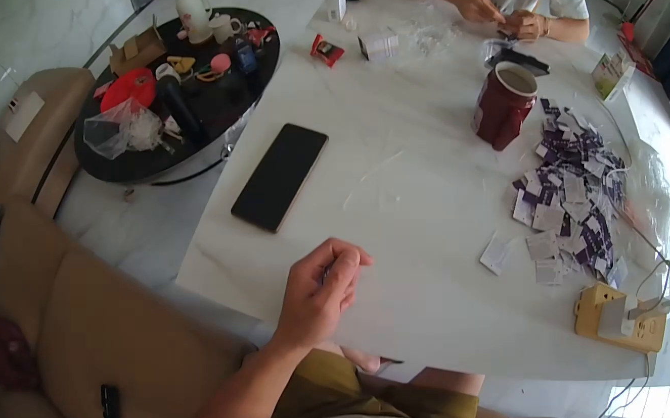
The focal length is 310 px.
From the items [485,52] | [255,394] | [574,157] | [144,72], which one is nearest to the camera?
[255,394]

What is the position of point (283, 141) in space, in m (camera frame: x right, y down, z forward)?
(-0.075, -0.098, 0.443)

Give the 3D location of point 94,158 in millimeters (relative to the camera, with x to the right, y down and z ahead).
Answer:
(-1804, -364, 1785)

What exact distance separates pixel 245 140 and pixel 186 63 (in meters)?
0.820

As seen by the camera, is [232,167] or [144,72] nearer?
[232,167]

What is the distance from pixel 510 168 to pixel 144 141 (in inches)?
38.26

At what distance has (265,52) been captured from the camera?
40.72 inches

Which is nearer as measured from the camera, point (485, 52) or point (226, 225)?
point (226, 225)

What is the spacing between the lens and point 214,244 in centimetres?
39.0

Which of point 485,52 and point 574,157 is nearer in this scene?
point 574,157

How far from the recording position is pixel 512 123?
0.366 m

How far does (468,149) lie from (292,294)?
0.333 metres

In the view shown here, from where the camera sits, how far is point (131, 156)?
6.918ft

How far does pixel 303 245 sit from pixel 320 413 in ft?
1.226

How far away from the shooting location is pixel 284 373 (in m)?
0.306

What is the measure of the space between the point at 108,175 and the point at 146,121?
1.548 m

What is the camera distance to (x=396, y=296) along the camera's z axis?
0.379 meters

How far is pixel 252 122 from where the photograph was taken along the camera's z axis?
470 millimetres

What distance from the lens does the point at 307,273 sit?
0.295 metres

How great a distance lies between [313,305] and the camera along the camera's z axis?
0.928ft

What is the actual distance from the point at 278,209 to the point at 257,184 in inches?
1.91

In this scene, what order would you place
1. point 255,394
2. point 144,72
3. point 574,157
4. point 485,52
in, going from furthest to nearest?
1. point 144,72
2. point 485,52
3. point 574,157
4. point 255,394

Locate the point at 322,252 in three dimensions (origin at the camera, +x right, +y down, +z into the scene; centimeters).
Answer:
(-1.2, 4.3, 30.5)
